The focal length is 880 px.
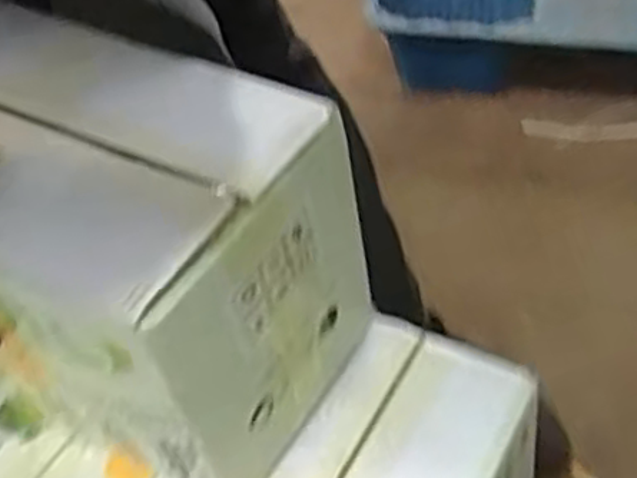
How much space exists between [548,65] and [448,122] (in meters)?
0.19

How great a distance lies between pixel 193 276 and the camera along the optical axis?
378 millimetres

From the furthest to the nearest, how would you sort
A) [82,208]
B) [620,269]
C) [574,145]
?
[574,145]
[620,269]
[82,208]

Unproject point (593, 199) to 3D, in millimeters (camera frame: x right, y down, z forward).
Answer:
(371, -53, 1142)

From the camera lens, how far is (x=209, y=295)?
391 millimetres

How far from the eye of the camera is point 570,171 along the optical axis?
118.3cm

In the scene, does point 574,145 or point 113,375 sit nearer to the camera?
point 113,375

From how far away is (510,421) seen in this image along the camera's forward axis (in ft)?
1.72

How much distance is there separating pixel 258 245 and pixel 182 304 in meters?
0.05

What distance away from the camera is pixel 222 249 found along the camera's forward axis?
15.38 inches

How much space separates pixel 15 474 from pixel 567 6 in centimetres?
104.4

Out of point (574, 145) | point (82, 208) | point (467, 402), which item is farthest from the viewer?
point (574, 145)

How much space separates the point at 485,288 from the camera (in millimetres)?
1014

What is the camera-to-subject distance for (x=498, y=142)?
122.6 cm

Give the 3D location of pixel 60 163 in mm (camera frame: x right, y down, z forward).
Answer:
(-114, -35, 420)

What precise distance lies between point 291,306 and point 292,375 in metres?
0.05

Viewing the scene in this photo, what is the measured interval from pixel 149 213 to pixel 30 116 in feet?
0.33

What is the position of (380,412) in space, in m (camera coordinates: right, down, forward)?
(0.039, 0.105, 0.536)

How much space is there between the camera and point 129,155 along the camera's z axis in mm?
425

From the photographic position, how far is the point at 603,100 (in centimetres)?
125.5

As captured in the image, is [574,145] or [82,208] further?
[574,145]

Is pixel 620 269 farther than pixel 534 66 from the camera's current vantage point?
No

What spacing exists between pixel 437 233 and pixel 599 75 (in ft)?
1.33
